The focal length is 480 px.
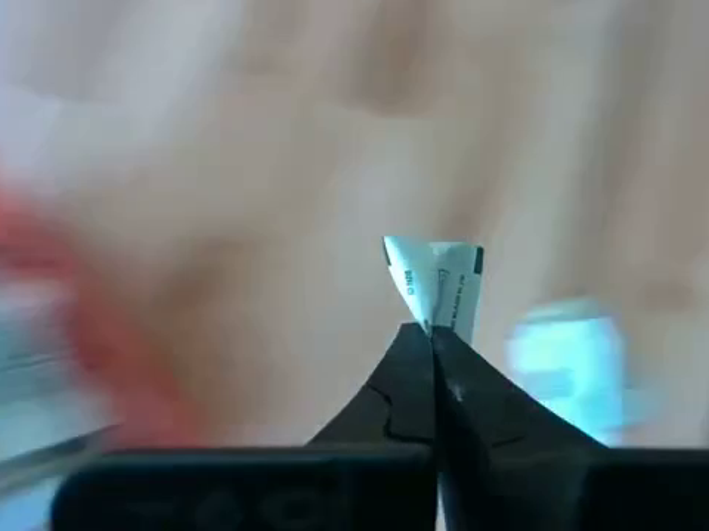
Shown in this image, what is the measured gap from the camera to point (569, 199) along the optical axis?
0.22 m

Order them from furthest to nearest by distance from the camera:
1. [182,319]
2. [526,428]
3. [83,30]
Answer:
1. [83,30]
2. [182,319]
3. [526,428]

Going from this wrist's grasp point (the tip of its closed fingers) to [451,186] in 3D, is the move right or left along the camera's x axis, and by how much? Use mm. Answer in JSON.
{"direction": "right", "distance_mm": 27}

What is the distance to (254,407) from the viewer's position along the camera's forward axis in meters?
0.20

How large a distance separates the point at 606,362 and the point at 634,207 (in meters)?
0.08

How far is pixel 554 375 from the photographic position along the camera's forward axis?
0.686 feet

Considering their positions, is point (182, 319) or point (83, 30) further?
point (83, 30)

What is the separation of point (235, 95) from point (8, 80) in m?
0.10

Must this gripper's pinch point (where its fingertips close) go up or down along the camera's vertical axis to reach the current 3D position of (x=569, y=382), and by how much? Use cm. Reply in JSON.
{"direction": "down", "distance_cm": 3.3}

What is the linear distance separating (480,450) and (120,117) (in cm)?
22.0

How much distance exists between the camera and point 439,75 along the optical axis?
0.23 m

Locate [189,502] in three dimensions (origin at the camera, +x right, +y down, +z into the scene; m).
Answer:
(-0.012, 0.018, 0.037)

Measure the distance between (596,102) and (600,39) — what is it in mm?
37

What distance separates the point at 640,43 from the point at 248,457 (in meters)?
0.29

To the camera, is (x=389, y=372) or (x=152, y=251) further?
(x=152, y=251)

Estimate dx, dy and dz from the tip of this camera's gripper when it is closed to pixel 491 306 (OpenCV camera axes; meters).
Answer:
(0.044, -0.002, 0.105)

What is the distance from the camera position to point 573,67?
237 mm

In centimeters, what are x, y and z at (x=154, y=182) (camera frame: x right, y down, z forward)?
(-8.7, -3.7, 21.6)

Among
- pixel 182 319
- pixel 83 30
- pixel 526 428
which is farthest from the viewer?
pixel 83 30

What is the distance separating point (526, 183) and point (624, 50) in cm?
9.5

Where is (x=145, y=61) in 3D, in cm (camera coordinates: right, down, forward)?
(-9.6, -9.4, 22.7)

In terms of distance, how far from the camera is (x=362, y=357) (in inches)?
8.14

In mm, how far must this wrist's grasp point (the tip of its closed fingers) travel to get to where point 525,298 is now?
123

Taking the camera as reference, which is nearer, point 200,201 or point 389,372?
point 389,372

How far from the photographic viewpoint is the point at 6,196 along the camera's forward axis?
0.699 feet

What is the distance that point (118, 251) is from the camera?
0.21 meters

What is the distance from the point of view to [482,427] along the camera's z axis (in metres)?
0.06
